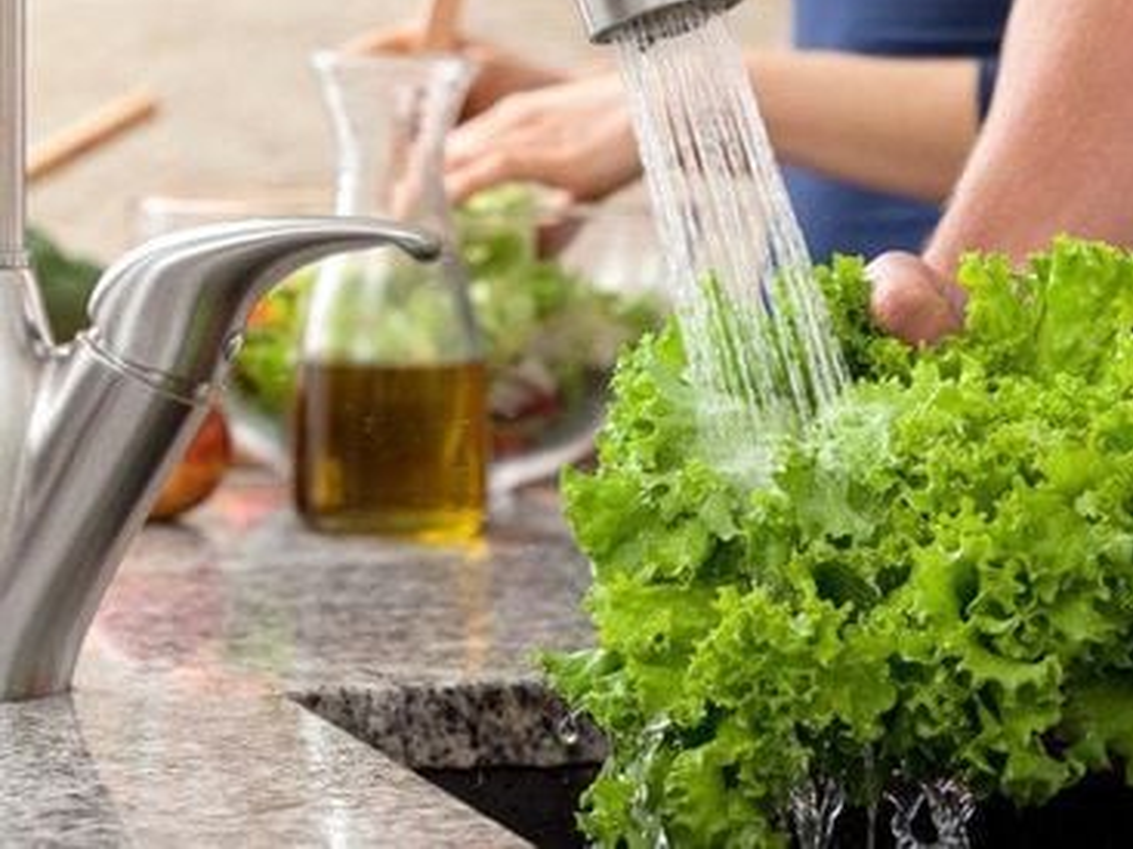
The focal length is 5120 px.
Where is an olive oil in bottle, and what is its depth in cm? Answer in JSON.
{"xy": [393, 325], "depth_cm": 259.1}
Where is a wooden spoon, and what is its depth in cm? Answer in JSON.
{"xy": [91, 134], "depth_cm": 301.0}
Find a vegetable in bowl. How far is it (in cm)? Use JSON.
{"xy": [507, 310], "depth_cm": 280.2}
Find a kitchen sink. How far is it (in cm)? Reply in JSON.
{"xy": [1004, 822], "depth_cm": 198.9}
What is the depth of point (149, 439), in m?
1.976
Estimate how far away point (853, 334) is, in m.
1.846
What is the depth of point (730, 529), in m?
1.778
